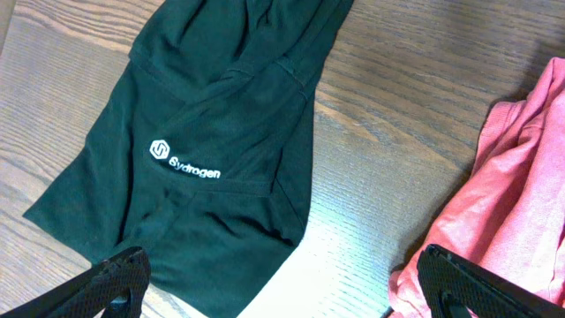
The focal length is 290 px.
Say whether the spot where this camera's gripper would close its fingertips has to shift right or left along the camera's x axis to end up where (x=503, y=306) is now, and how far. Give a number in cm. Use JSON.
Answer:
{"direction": "right", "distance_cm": 4.8}

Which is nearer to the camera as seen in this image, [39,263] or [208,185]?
[208,185]

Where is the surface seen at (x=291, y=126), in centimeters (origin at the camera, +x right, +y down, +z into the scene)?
(0.7, -3.1, 27.5)

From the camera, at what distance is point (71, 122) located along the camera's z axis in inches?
14.25

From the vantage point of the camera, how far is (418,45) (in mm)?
254

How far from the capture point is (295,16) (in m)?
0.262

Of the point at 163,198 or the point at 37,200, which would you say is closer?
the point at 163,198

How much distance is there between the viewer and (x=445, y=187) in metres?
0.246

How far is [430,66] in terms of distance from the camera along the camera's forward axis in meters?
0.251

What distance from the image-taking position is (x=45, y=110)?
0.374 m

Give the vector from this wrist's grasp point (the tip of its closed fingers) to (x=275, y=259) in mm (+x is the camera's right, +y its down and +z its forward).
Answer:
(-8, 63, 184)

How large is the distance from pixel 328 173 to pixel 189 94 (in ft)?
0.529

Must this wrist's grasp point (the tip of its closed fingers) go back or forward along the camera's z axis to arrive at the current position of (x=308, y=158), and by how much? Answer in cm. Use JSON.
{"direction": "forward", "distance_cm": 18.1}

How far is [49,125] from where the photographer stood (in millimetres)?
372

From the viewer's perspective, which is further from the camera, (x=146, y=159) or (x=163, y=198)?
(x=163, y=198)

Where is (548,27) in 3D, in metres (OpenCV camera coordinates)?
(0.212, -0.106, 0.228)

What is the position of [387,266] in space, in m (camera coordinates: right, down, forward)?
(0.093, 0.096, 0.258)

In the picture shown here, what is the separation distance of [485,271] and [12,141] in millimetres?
532

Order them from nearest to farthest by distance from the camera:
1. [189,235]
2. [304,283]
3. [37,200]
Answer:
[304,283] < [189,235] < [37,200]

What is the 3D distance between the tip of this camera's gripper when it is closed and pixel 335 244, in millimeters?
188

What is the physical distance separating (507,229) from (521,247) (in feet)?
0.048

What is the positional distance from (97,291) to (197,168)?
222mm

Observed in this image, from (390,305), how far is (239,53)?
10.74 inches

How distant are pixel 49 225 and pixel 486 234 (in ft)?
1.484

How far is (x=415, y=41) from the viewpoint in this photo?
255 mm

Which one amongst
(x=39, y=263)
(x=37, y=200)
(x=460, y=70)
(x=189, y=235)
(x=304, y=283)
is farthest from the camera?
(x=39, y=263)

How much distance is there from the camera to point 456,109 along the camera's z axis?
0.803 feet
